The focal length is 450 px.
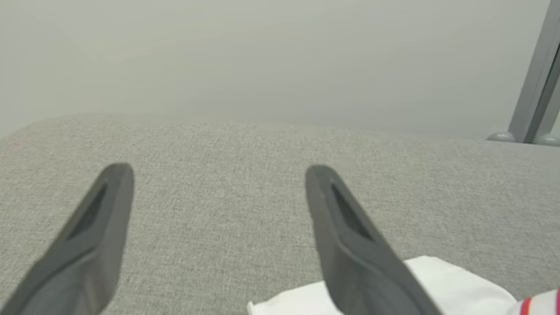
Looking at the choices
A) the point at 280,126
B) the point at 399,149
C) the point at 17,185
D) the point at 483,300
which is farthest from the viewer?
the point at 280,126

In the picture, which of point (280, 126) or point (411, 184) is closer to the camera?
point (411, 184)

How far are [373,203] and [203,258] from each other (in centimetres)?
12.6

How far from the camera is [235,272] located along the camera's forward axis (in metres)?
0.255

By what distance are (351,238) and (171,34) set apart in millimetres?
675

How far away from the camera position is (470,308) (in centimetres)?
23.2

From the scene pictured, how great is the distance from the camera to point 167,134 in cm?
41.1

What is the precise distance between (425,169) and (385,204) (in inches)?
2.70

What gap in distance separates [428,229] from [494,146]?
0.537ft

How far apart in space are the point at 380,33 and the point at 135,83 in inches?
15.95

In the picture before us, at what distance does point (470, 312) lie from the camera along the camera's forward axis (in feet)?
0.756

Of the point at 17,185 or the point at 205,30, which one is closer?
the point at 17,185

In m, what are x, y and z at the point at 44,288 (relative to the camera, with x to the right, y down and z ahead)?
(-0.038, 0.021, 0.070)

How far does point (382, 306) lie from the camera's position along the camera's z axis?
73 mm

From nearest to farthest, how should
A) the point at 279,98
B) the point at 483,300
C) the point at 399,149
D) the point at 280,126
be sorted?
the point at 483,300 → the point at 399,149 → the point at 280,126 → the point at 279,98

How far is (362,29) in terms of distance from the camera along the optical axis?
2.178 ft

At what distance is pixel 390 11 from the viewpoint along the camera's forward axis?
647 mm

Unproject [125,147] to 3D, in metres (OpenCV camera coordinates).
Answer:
(-0.134, -0.008, 0.381)

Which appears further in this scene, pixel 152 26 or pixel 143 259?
pixel 152 26

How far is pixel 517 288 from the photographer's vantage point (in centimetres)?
25.5

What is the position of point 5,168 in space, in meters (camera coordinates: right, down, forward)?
(-0.230, 0.010, 0.355)

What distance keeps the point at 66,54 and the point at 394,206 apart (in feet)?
2.132

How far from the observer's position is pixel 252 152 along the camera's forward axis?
382 millimetres
